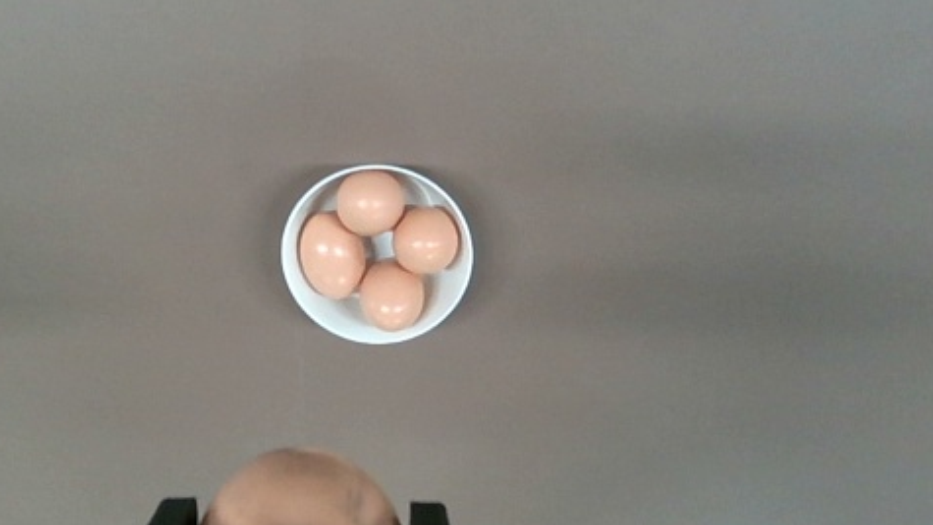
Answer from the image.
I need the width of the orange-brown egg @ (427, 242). 4.0 centimetres or so.
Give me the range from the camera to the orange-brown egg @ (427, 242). 46.6 centimetres, roughly.
